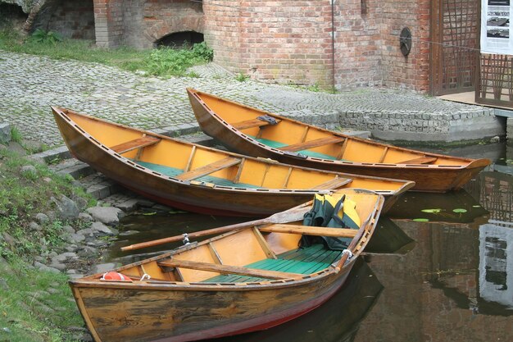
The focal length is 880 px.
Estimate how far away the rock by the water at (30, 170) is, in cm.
1077.3
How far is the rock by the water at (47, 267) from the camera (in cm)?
893.0
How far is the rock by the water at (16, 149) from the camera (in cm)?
1181.2
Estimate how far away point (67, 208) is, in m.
10.51
